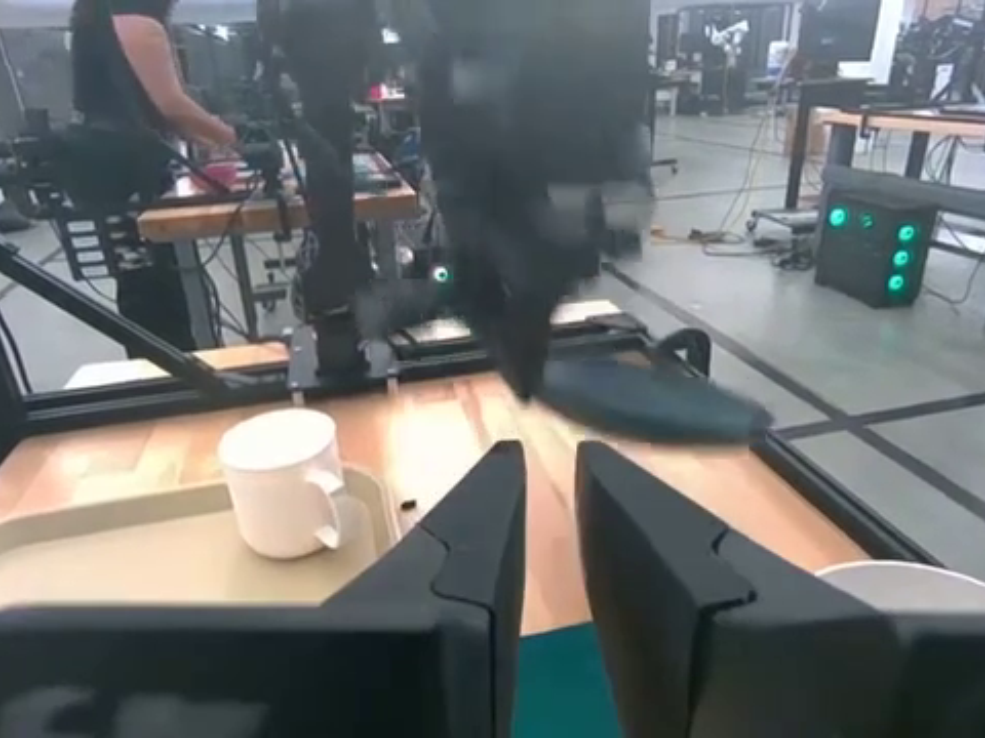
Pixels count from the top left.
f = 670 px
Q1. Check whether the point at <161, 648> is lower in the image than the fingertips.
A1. Yes.

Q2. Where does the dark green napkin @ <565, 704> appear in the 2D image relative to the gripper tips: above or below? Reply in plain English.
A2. In the 2D image, the dark green napkin @ <565, 704> is below the gripper tips.

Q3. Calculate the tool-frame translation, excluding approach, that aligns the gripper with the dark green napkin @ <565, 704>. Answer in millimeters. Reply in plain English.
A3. The gripper should go 35 mm right and 260 mm down.

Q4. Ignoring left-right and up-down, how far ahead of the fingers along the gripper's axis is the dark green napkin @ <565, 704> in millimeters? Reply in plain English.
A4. That'd be 192 mm.

